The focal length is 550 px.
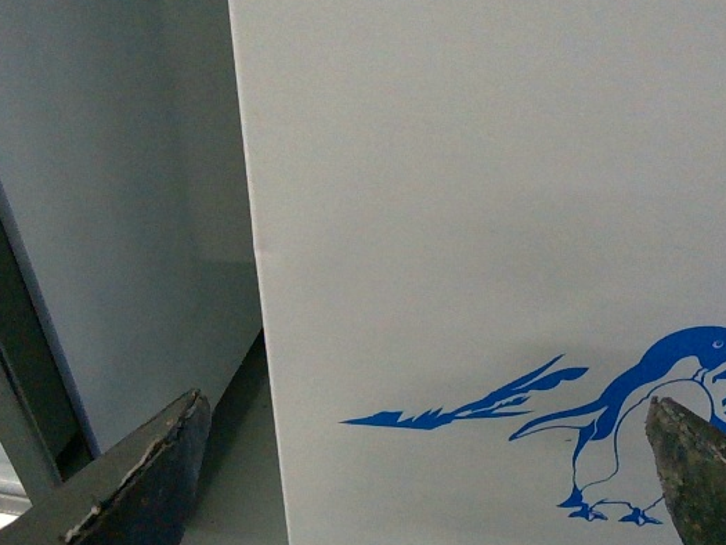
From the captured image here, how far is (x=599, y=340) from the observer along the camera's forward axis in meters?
0.22

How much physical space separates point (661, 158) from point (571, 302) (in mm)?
62

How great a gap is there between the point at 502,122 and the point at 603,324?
92 mm

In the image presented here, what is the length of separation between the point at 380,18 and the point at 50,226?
12.35 inches

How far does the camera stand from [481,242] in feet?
0.68

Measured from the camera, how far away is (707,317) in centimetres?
21.0

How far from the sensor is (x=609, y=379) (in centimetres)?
23.0

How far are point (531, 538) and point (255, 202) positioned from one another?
227mm

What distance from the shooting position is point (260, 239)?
222 mm

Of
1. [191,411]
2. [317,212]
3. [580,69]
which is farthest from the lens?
[317,212]

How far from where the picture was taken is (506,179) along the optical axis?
0.20m

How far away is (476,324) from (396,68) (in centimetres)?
10.5

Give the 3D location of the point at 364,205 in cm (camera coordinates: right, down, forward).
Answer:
(0.1, -2.5, 20.8)

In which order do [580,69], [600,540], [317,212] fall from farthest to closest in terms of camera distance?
[600,540]
[317,212]
[580,69]

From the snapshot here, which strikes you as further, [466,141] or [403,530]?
[403,530]

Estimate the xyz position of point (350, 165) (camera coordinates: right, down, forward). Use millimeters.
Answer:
(-4, -38, 201)

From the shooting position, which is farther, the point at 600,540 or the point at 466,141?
the point at 600,540

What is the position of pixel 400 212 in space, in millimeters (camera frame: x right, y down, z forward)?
(14, -22, 207)

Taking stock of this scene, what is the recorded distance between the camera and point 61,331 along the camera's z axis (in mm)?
408

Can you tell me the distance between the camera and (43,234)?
38.5 centimetres

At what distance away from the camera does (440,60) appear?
17.9cm

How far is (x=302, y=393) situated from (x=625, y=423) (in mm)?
149

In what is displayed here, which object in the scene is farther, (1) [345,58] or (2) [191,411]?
(1) [345,58]
